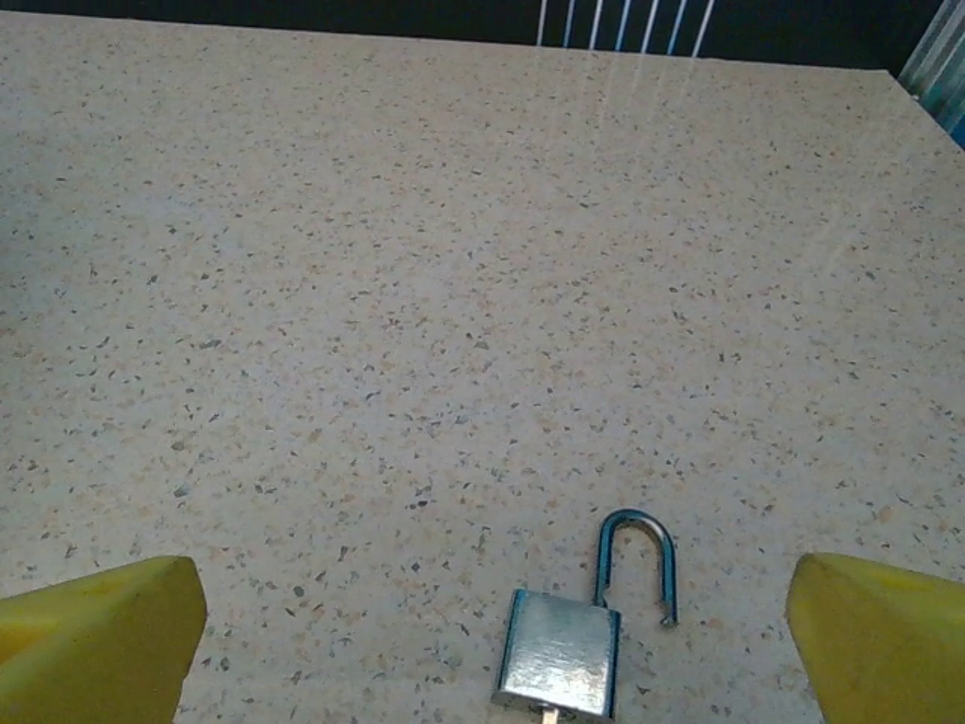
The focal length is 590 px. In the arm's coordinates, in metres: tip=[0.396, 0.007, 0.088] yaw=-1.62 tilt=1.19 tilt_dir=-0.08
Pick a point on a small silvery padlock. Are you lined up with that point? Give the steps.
Small silvery padlock: at (560, 650)
Where the gripper would land if it went straight down: (468, 701)
Gap right in the picture ≈ 0.023 m
Gap up in the picture ≈ 0.008 m
Picture right, in the arm's axes = (cos(yaw), sin(yaw)) = (cos(-1.62), sin(-1.62)) = (-0.049, -0.999)
Picture up, in the arm's axes = (-sin(yaw), cos(yaw)) = (0.999, -0.049)
Move = gap right × picture right + gap up × picture up = 0.023 × (-0.049, -0.999) + 0.008 × (0.999, -0.049) = (0.007, -0.023) m
Target = tip + move = (0.396, 0.007) + (0.007, -0.023) = (0.403, -0.016) m
Length of the move = √(0.007² + (-0.023)²) = 0.024 m
Lined up (within 0.02 m)? 0.024 ≥ 0.02, so no
